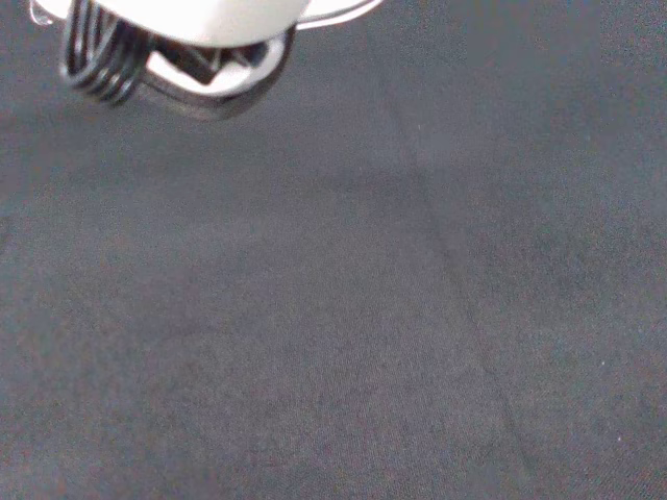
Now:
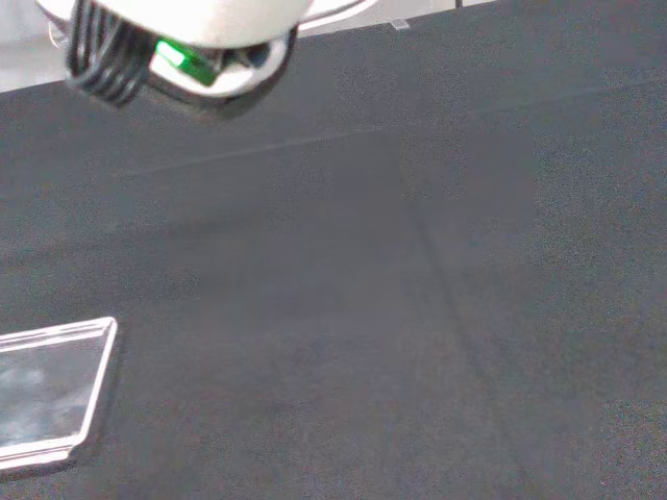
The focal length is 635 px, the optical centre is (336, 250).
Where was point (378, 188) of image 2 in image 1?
[341, 69]
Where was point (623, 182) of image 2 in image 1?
[643, 66]
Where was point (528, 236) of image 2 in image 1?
[524, 128]
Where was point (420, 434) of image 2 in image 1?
[369, 375]
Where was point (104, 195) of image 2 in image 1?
[6, 73]
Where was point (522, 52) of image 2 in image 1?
out of view
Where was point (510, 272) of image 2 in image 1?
[498, 170]
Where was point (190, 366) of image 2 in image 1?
[79, 280]
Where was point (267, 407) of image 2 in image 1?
[172, 335]
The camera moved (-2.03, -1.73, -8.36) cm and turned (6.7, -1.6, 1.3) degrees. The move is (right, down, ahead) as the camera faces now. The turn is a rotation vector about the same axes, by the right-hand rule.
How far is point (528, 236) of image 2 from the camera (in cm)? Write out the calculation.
Match in image 1: (524, 128)
Lens distortion: small
Without the rotation = (524, 128) rotated by (-6.7, 1.6, -1.3) degrees = (538, 199)
Parallax in y = 199 - 236 = -37 px
Pixels from centre = 199 - 250 = -51 px
Depth = (focal length * move down - pixels from centre * move ahead) / parallax = (635 * (-1.73) - (-51) * (-8.36)) / (-37) = (-1098.55 - 426.36) / (-37) = -1524.91 / (-37) = 41.2 cm
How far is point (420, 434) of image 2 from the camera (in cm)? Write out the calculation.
Match in image 1: (369, 375)
Lens distortion: small
Without the rotation = (369, 375) rotated by (-6.7, 1.6, -1.3) degrees = (392, 454)
Parallax in x = 392 - 420 = -28 px
Pixels from centre = 392 - 336 = 56 px
Depth = (focal length * move right - pixels from centre * move ahead) / parallax = (635 * (-2.03) - 56 * (-8.36)) / (-28) = (-1289.05 - (-468.16)) / (-28) = -820.89 / (-28) = 29.3 cm
